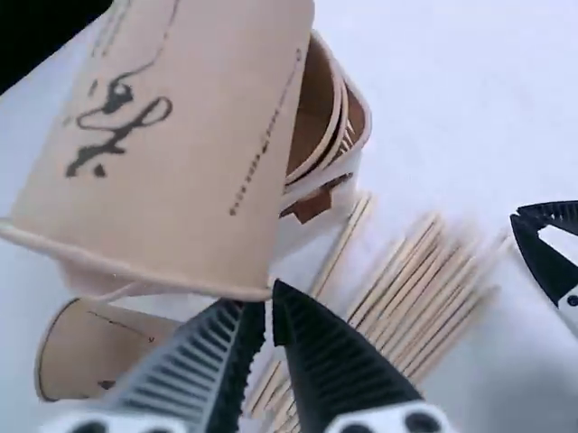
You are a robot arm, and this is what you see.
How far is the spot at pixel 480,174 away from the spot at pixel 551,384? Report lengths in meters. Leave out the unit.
0.152
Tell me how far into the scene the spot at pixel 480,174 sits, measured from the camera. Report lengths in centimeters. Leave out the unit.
29.7
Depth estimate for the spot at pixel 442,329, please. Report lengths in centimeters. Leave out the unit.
28.9
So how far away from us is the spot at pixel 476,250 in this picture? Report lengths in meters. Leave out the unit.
0.292
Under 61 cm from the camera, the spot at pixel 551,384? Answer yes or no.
Yes.
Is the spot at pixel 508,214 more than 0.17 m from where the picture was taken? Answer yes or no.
Yes.
